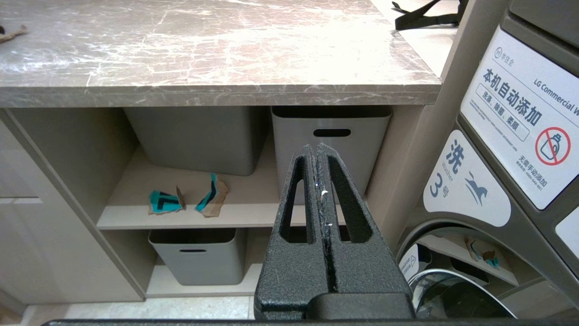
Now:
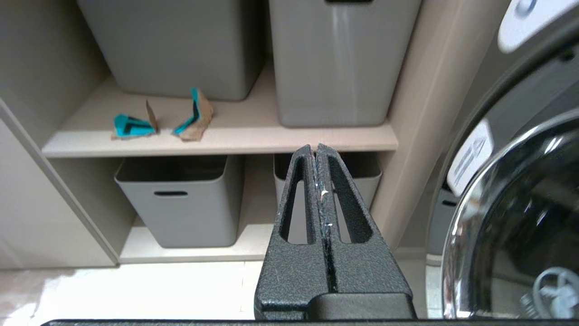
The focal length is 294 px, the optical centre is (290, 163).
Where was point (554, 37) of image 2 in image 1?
[445, 219]
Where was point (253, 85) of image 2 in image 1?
[256, 162]
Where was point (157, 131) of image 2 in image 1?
[184, 207]
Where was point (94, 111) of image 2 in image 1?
[131, 185]
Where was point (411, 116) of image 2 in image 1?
[379, 207]
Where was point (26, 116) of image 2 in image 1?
[87, 202]
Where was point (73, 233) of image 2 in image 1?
[111, 278]
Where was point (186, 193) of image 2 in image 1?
[205, 250]
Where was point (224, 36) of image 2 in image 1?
[237, 137]
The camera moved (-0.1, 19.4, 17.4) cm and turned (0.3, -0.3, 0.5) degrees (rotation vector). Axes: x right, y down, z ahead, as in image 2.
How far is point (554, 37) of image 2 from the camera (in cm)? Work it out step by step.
Match in image 1: (445, 219)
Lens distortion: too large to triangulate
Estimated depth ≈ 25.3 cm
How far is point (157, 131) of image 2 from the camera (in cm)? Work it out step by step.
Match in image 1: (184, 207)
Lens distortion: small
Corrected for the turn = (184, 207) rotated by (-0.3, 0.3, -0.5) degrees = (186, 209)
Shift in y = 209 - 131 = 78 px
Pixels from centre = 209 - 163 = 46 px
Depth = (focal length * move down - pixels from centre * move ahead) / shift = (294 * 19.4 - 46 * 17.4) / 78 = (5703.6 - 800.4) / 78 = 4903.2 / 78 = 62.9 cm
